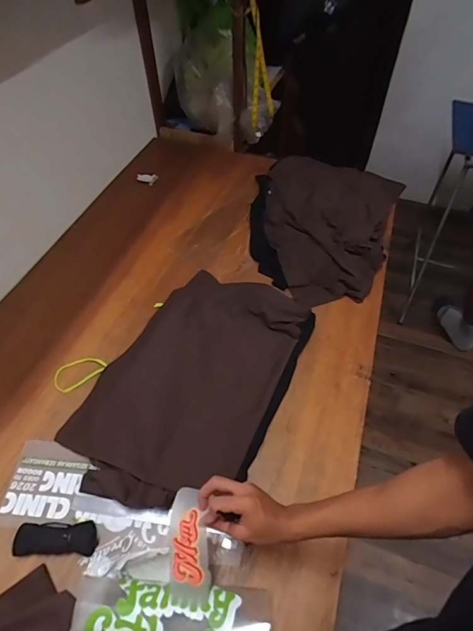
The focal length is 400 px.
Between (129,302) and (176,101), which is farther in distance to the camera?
(176,101)

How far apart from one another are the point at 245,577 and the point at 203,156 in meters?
1.185

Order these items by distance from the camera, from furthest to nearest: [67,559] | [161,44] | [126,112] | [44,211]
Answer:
[44,211] → [126,112] → [161,44] → [67,559]

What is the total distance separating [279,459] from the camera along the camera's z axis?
76.7 cm

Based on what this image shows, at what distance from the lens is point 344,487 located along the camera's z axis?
28.89 inches

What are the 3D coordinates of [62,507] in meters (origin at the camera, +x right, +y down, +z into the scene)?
(-0.306, 0.336, 0.699)

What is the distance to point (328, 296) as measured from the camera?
102.2 centimetres

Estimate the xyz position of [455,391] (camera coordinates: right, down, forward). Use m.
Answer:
(0.974, 0.339, 1.774)

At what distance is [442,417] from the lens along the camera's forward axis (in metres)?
1.683

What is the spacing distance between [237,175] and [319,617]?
3.777 ft

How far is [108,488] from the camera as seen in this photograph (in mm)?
707

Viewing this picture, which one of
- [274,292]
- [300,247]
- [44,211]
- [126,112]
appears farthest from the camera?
[44,211]

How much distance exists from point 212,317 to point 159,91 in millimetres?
968

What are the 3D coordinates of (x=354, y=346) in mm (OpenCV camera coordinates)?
(279, 74, 939)

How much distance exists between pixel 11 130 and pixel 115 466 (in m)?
1.330

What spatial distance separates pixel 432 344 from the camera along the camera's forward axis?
6.299 feet

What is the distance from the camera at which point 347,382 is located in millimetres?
875

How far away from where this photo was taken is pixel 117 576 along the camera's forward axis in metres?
0.596

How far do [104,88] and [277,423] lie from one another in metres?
1.276

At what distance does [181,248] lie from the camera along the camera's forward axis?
3.650ft

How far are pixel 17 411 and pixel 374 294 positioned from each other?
0.876 m

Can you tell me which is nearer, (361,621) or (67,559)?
(67,559)
